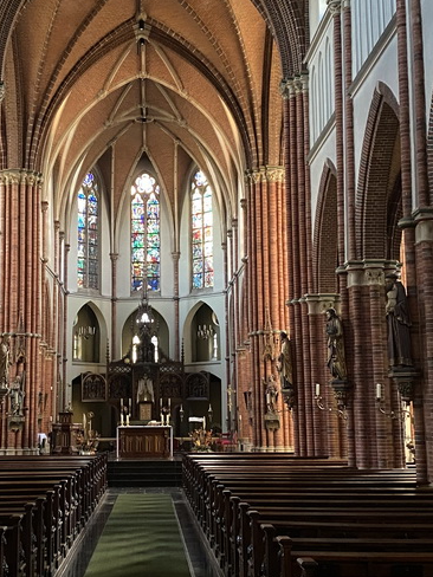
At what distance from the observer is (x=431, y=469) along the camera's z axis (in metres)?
15.4

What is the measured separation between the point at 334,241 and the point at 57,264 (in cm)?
2379

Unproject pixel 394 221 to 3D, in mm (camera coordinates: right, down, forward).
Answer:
(4875, -1841, 27120)

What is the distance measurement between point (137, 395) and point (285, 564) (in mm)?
41906

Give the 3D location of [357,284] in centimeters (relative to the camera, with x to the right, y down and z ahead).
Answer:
(301, -9, 2105)

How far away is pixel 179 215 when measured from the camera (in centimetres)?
5462

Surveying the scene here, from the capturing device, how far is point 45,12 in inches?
1363

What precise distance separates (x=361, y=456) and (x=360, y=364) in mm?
2002

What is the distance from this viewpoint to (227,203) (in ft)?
156

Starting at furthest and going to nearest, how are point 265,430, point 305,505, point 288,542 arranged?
point 265,430, point 305,505, point 288,542

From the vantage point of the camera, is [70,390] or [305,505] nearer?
[305,505]

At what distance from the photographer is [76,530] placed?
17.0 metres

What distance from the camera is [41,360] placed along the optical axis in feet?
131

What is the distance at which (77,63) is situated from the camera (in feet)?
124

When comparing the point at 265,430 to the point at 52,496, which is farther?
the point at 265,430

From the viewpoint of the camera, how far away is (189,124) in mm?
47032

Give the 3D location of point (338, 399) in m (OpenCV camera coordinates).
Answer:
(2.65, 2.41, 21.40)

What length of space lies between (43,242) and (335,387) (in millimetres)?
21483

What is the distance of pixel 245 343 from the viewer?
39.6m

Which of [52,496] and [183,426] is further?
[183,426]

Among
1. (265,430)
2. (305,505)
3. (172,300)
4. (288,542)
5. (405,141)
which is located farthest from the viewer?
(172,300)

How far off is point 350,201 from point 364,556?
51.1ft

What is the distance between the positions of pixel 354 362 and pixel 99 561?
8.80m
